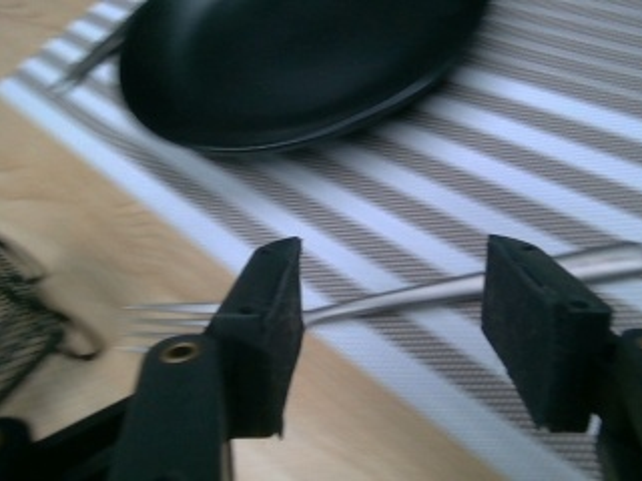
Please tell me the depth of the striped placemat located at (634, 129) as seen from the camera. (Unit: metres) Around 0.170 m
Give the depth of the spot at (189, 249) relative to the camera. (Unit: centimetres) Around 21.0 cm
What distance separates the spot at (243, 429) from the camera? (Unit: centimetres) Around 7.5 cm
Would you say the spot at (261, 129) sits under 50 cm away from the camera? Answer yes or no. Yes
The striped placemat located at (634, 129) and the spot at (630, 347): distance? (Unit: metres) Around 0.152 m
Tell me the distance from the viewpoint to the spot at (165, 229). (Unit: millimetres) Around 221 mm
